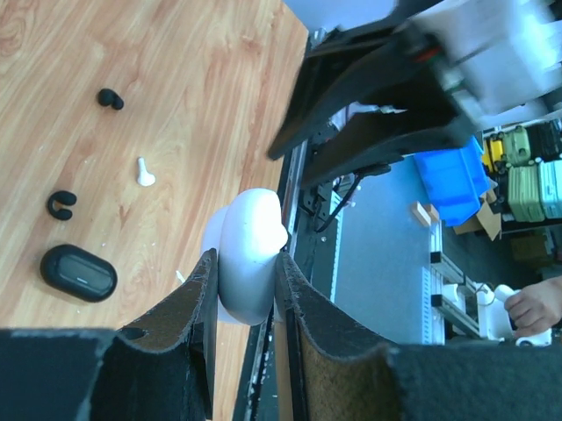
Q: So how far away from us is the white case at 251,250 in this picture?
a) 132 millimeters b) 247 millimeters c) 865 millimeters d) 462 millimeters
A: a) 132 millimeters
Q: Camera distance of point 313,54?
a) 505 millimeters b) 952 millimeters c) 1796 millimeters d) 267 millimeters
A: d) 267 millimeters
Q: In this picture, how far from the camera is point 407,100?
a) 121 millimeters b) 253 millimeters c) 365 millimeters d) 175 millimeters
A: b) 253 millimeters
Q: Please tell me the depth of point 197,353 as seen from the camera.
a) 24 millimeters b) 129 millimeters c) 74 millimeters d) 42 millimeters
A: c) 74 millimeters
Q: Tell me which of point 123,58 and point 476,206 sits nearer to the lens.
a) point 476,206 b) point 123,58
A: b) point 123,58
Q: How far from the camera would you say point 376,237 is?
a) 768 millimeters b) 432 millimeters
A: a) 768 millimeters
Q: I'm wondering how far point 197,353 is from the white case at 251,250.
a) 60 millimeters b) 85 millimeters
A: a) 60 millimeters
